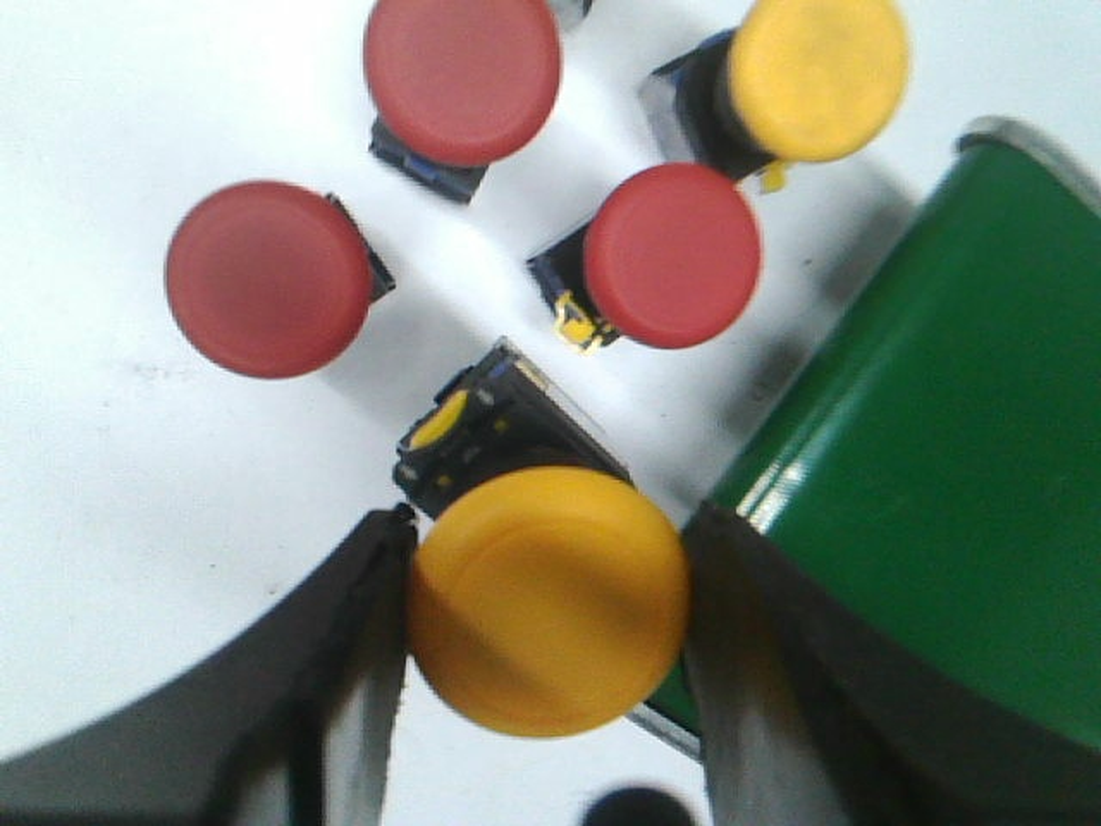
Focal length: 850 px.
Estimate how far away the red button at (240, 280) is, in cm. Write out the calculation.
Physical size ≈ 3.8 cm
Opposite edges: (167, 280), (370, 280)
Apparent size = 370 - 167 = 203 px
Depth = focal length · physical size / apparent size = 850 · 3.8 / 203 = 15.9 cm
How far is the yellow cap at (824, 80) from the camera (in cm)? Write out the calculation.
Physical size ≈ 3.7 cm
Opposite edges: (728, 80), (905, 80)
Apparent size = 905 - 728 = 177 px
Depth = focal length · physical size / apparent size = 850 · 3.7 / 177 = 17.8 cm
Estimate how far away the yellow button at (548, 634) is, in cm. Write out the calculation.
Physical size ≈ 3.6 cm
Opposite edges: (548, 468), (548, 735)
Apparent size = 735 - 468 = 267 px
Depth = focal length · physical size / apparent size = 850 · 3.6 / 267 = 11.5 cm
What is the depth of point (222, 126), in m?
0.231
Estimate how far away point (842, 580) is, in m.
0.200
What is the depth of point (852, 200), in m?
0.257
